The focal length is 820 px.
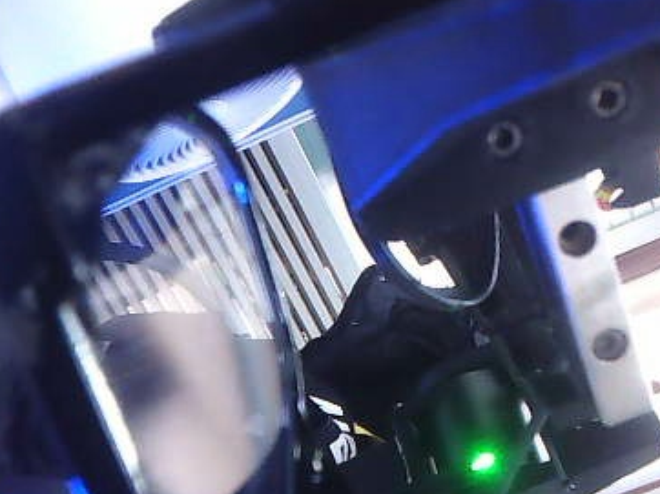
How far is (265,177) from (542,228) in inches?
75.57

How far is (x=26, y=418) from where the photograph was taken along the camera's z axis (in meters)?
1.189

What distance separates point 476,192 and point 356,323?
134.7 centimetres

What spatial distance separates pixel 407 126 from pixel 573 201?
1.99 inches

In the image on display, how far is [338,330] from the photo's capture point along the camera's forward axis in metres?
1.466

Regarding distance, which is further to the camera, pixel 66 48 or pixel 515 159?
pixel 66 48

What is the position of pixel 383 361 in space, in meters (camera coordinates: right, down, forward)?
(0.093, 0.198, 1.421)

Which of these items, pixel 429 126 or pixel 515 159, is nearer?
pixel 429 126

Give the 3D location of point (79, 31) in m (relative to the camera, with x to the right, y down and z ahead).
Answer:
(-0.149, -0.128, 0.504)

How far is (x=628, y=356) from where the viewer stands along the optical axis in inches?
5.79

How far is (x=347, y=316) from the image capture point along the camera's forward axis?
4.823ft

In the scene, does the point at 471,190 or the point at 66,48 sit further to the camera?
the point at 66,48

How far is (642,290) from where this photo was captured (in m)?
3.496

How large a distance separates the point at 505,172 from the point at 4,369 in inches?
47.68

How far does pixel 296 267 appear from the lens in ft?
6.906

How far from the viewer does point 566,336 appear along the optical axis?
0.148 meters

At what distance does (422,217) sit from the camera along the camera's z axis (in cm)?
11.7

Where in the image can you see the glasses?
(172, 403)
